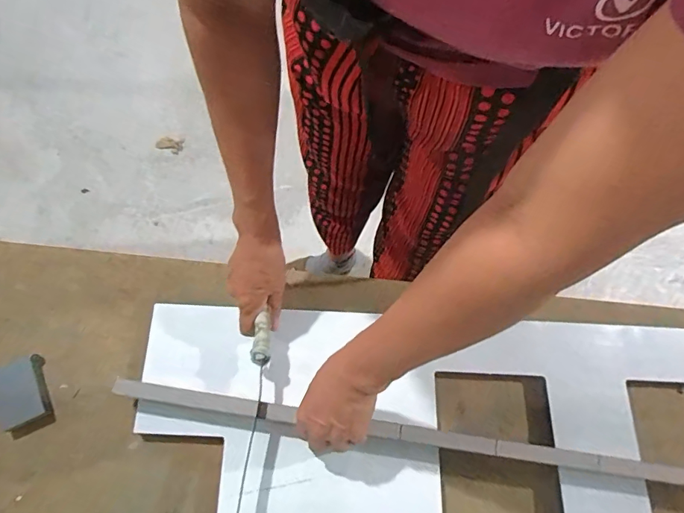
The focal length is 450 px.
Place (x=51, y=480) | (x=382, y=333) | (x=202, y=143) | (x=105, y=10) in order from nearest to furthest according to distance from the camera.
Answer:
(x=382, y=333), (x=51, y=480), (x=202, y=143), (x=105, y=10)

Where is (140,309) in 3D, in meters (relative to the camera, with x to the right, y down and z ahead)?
(-0.252, 0.066, 0.547)

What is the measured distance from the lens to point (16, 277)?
534 mm

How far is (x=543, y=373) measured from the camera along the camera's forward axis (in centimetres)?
57.3

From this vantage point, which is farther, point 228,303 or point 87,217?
point 87,217

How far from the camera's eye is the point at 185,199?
48.75 inches

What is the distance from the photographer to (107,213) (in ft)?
3.923

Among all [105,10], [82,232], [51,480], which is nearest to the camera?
[51,480]

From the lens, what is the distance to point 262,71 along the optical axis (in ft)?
1.197

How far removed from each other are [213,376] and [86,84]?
128.7 cm

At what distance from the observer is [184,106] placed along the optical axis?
130.6cm

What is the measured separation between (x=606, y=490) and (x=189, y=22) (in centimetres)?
61.6

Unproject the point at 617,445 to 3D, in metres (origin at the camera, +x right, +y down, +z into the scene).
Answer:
(0.312, 0.215, 0.535)

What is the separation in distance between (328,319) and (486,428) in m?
0.223

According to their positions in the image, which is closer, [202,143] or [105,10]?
[202,143]

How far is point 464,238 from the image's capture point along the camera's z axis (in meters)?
0.271

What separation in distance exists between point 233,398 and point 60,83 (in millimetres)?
1353

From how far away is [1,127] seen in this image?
1.286 metres

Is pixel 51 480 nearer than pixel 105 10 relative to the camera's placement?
Yes

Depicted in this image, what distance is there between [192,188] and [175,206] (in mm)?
70

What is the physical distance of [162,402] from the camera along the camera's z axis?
1.621ft

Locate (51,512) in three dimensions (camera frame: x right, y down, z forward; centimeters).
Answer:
(-30.9, 27.3, 45.9)

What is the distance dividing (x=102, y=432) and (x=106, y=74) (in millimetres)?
1280
